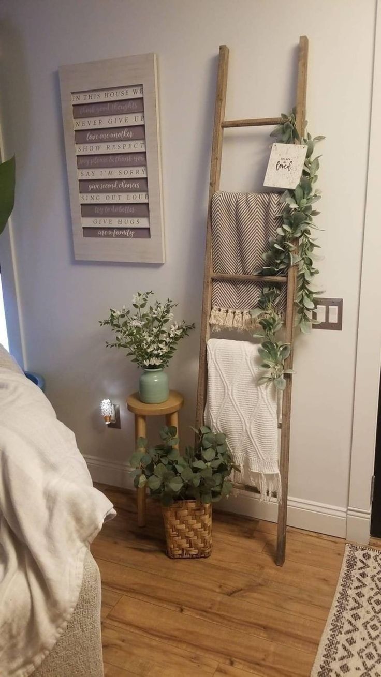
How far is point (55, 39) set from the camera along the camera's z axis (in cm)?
225

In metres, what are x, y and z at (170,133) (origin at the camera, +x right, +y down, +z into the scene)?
(-0.08, -0.81, 2.13)

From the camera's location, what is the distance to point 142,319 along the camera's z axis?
7.06 ft

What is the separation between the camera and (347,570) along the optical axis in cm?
195

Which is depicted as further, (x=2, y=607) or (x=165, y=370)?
(x=165, y=370)

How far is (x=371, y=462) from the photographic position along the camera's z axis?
204cm

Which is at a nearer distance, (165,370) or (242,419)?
(242,419)

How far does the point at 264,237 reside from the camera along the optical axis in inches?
75.3

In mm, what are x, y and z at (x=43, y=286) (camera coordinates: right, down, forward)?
(-697, -247, 2555)

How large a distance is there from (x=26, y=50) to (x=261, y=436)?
1897 mm

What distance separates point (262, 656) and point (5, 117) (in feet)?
7.75

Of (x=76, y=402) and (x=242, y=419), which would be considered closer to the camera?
(x=242, y=419)

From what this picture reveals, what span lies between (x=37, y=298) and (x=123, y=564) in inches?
50.1

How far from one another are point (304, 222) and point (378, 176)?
296 mm

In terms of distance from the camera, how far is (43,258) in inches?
99.4

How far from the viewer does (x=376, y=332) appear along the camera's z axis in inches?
75.9

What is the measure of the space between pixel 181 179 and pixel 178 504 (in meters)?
1.25

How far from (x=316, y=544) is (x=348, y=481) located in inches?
10.9

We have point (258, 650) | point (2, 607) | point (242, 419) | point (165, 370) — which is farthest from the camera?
point (165, 370)

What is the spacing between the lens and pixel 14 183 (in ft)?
7.41

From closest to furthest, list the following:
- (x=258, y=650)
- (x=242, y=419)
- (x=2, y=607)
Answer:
(x=2, y=607)
(x=258, y=650)
(x=242, y=419)

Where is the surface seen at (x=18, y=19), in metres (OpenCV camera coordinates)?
(-0.73, -1.36, 2.30)

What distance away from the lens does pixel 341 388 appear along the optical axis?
6.68 feet
